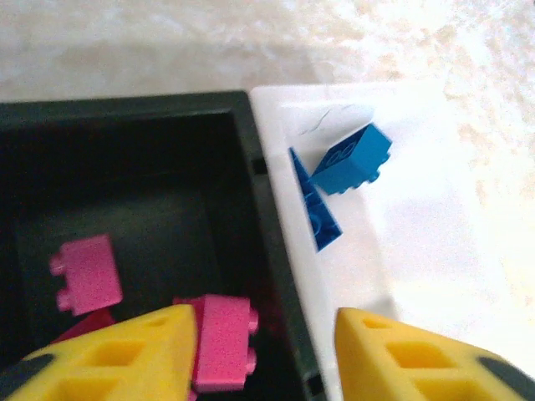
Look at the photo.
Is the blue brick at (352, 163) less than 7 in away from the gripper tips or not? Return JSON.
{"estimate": true}
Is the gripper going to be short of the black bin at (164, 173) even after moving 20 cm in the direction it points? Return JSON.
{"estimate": false}
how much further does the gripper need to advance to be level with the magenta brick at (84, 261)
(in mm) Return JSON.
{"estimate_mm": 48}
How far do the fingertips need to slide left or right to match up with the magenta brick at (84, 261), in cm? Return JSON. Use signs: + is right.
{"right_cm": -7.9}
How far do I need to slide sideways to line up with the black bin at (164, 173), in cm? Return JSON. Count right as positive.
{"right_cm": -5.9}
